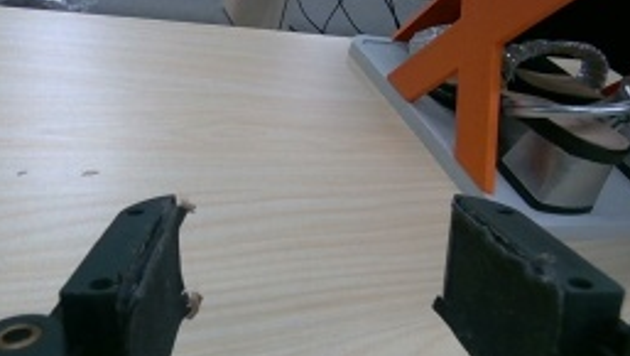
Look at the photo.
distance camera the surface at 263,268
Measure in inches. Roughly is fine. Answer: About 10 inches from the camera.
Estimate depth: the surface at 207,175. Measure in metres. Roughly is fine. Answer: About 0.30 metres.
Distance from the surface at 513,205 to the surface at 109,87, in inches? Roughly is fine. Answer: Just about 11 inches.
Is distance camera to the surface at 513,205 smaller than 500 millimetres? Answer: yes
